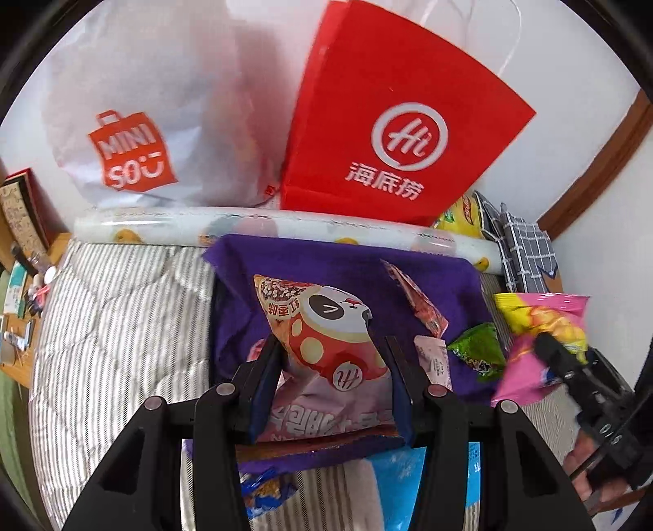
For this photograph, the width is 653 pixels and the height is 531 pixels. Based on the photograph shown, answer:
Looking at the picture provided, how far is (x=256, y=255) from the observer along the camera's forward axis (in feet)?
0.81

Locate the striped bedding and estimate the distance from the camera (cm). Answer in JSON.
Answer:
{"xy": [118, 310], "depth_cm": 18.4}

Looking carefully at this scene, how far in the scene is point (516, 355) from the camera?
148mm

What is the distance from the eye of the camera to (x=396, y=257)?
0.30m

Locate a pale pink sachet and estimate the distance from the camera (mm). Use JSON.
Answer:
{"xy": [434, 360], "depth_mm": 241}

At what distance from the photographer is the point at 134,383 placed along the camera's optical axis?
15.8cm

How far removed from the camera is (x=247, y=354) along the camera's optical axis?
20.3 centimetres

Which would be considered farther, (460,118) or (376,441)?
(460,118)

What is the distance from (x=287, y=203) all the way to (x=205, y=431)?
278mm

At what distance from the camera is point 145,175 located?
0.585 feet

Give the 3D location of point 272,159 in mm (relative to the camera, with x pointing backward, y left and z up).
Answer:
(-327, 85, 170)

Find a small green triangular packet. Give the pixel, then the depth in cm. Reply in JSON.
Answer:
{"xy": [477, 351], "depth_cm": 24.5}

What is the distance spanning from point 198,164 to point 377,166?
0.19 m

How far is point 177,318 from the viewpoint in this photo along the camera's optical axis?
207mm

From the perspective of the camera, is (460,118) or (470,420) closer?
(470,420)

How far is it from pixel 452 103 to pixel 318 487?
37.7 centimetres

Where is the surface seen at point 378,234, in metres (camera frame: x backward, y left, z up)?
(-0.285, -0.055, 0.051)

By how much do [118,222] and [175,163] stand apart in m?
0.09

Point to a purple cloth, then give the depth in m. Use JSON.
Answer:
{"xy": [359, 261], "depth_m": 0.287}

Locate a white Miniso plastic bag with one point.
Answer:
(138, 110)

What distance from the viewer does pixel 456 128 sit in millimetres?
208

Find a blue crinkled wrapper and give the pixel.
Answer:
(265, 490)

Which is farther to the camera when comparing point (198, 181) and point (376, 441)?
point (198, 181)
